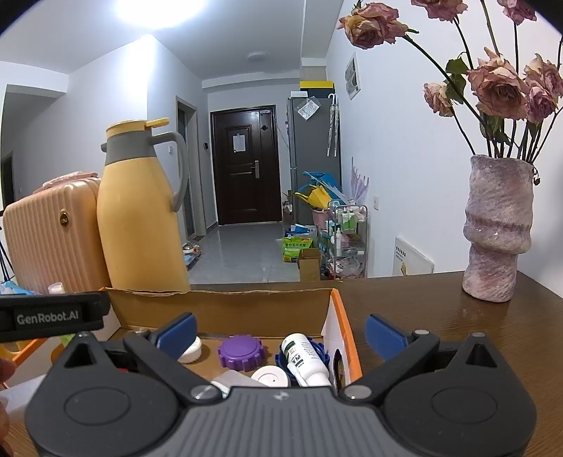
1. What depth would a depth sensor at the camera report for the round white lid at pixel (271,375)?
19.9 cm
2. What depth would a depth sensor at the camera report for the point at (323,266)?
220.5 cm
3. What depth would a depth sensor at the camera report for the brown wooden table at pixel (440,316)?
32.9 cm
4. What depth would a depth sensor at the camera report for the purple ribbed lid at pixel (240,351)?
27.1 cm
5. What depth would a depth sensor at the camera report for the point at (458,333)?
28.4 cm
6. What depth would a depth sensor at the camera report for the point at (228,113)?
397.8 cm
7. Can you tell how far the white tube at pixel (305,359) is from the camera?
21.9 cm
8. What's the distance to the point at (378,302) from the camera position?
39.2 cm
